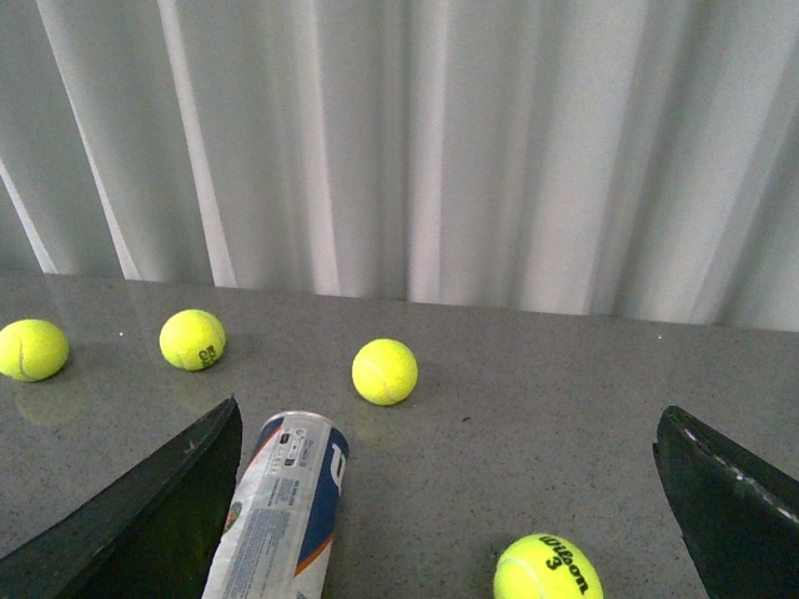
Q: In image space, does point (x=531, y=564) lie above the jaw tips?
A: No
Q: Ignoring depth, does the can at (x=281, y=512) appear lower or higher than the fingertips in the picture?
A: Lower
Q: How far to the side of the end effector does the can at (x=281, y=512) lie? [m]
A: Left: 0.09 metres
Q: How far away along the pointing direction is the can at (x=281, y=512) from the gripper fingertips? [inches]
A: Approx. 6 inches
